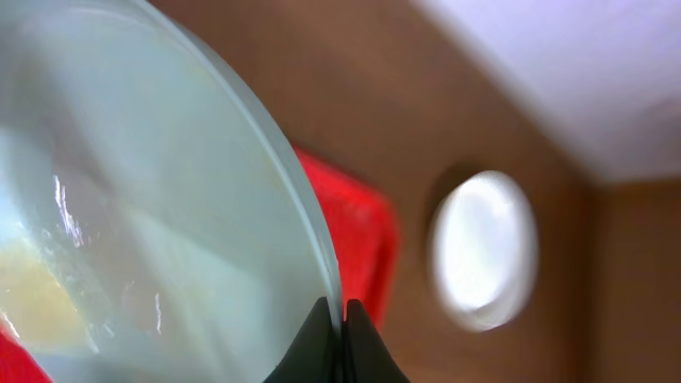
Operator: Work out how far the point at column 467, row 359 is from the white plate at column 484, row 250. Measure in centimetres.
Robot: That's roughly 13.2 centimetres.
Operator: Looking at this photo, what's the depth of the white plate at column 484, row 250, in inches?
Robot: I'd estimate 17.3 inches.
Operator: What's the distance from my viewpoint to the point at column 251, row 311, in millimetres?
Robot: The camera is 107 millimetres from the point at column 251, row 311.
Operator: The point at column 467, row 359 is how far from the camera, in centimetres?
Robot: Maybe 40.7 centimetres.
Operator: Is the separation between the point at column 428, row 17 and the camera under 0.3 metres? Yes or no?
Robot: No
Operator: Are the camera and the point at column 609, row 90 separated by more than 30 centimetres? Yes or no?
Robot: Yes
